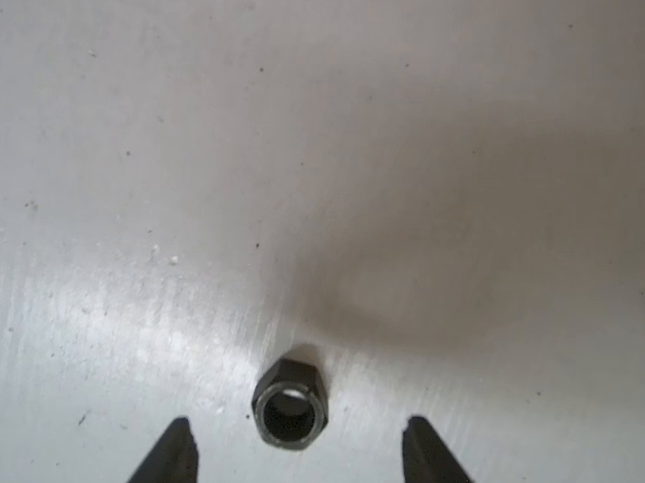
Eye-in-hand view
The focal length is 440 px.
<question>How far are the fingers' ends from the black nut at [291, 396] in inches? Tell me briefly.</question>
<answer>Looks like 1.6 inches.</answer>
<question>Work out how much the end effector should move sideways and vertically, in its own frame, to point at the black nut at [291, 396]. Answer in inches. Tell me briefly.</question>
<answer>Move 0.1 inches to the left and 0.9 inches down.</answer>
